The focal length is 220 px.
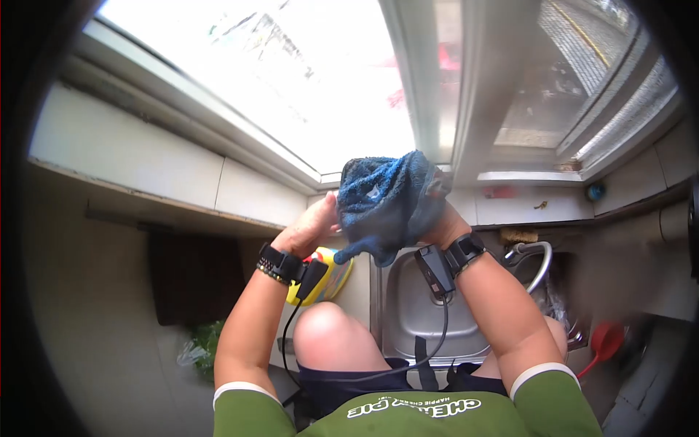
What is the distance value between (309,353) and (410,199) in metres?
0.271

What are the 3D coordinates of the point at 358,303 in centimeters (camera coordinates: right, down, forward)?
(-1.6, 22.3, 63.5)

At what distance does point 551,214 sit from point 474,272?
40.0 cm

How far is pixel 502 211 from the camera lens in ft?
1.554

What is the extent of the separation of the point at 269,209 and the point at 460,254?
0.414 meters

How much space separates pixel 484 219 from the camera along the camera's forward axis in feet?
1.603

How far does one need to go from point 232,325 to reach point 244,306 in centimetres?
3.4

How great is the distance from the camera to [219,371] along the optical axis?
21.1 cm

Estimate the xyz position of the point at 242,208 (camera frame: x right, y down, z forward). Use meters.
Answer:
(-0.261, -0.040, 0.428)

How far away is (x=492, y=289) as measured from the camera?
0.795 ft

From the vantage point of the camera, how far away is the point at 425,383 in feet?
1.063

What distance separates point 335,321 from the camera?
32.4 centimetres

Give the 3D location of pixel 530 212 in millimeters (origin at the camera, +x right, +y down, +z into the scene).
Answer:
(419, -38, 450)

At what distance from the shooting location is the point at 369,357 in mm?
333

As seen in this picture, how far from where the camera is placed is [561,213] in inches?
16.85

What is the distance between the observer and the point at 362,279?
0.646 m
